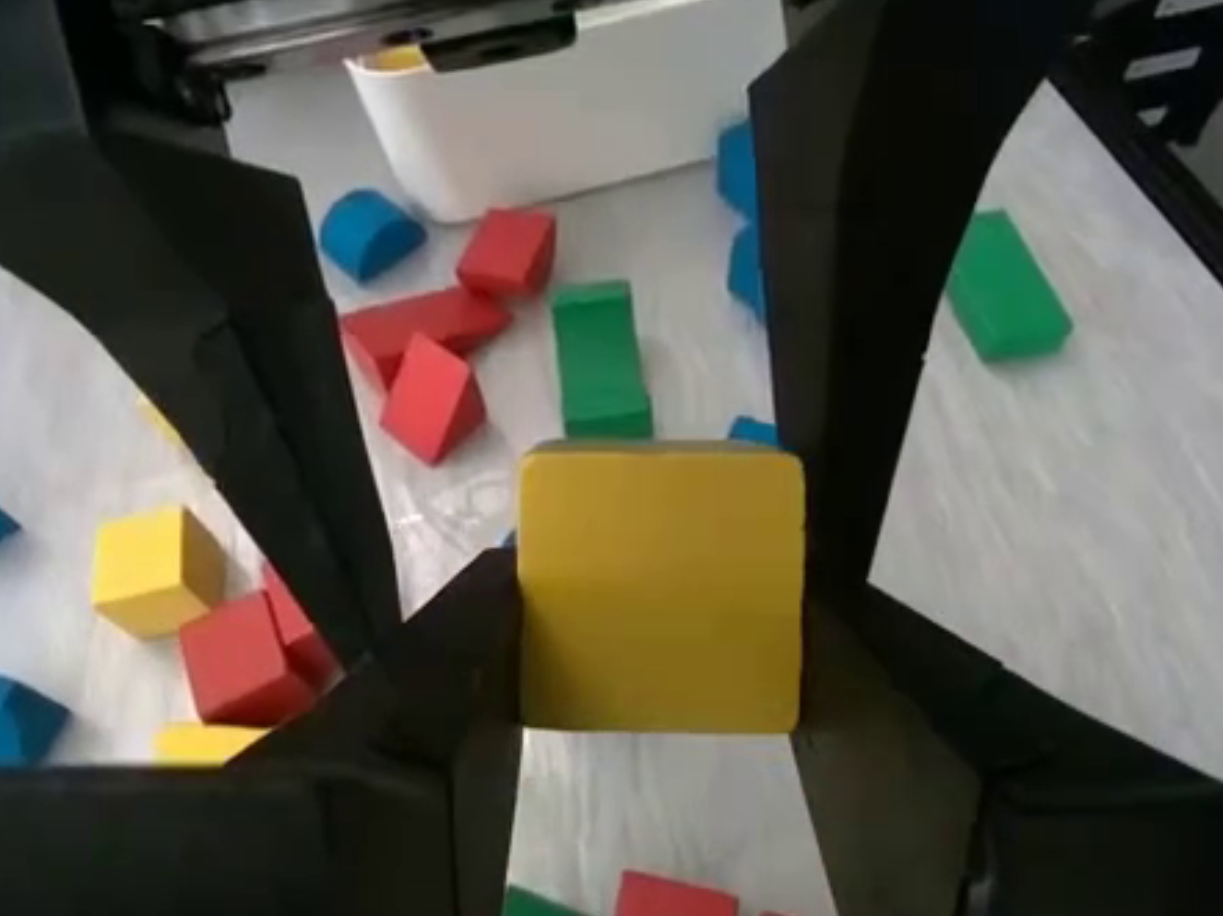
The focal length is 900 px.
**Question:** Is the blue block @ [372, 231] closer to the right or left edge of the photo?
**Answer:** left

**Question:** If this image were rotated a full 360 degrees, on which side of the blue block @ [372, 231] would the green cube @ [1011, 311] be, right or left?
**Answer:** right

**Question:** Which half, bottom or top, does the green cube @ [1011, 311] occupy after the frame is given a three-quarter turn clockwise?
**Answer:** top

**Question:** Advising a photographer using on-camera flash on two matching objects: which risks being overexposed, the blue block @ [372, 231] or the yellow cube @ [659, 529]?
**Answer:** the yellow cube

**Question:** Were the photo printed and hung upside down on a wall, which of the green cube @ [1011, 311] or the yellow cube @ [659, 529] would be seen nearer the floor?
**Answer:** the green cube

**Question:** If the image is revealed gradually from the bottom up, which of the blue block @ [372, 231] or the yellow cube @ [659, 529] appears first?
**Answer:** the yellow cube

